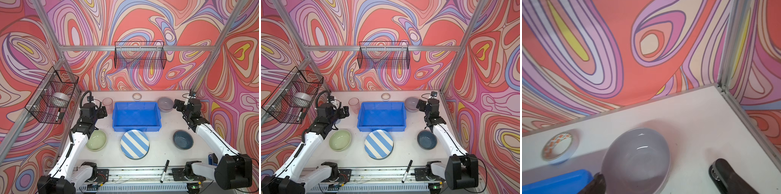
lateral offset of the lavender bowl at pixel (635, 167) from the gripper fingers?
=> left by 77 mm
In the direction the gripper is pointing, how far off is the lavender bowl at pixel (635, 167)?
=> 167 mm
